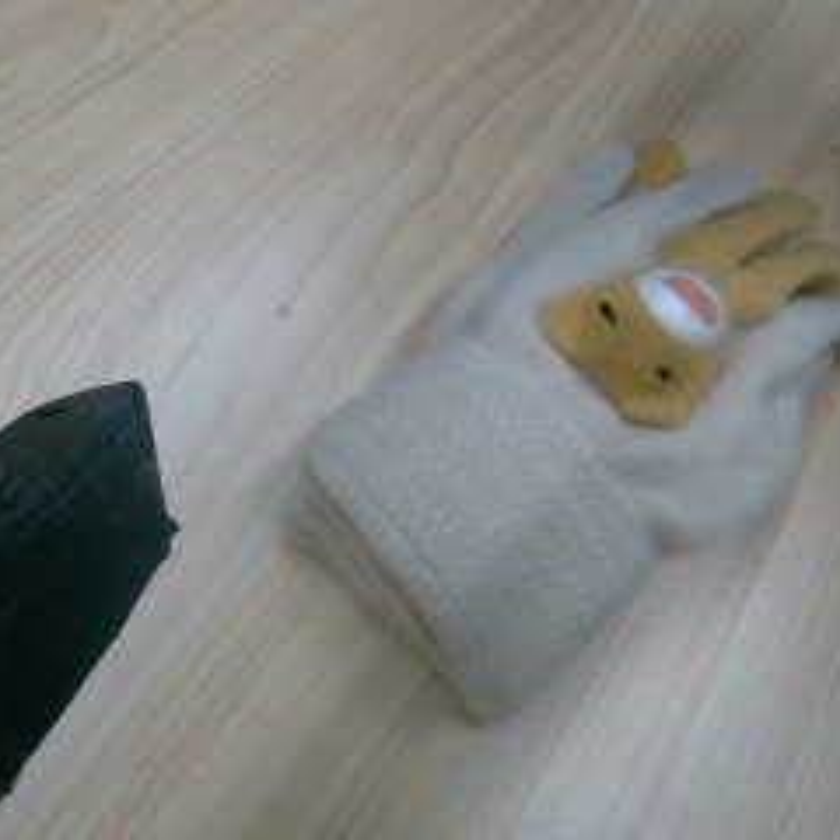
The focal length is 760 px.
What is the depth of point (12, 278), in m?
0.204
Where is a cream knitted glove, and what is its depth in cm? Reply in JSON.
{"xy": [491, 505], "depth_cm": 16.1}
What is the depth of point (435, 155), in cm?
25.8
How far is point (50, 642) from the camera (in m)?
0.066
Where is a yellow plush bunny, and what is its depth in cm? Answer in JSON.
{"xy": [642, 327], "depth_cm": 17.3}
